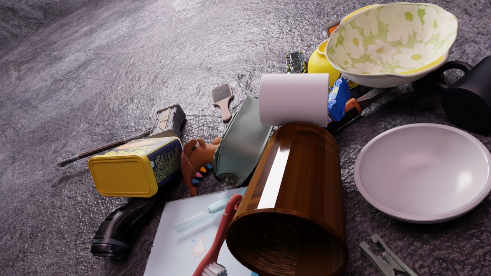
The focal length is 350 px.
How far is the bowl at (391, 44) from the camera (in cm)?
55.6
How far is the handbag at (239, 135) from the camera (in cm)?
56.5
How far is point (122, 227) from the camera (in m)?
0.550
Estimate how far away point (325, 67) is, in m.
0.623
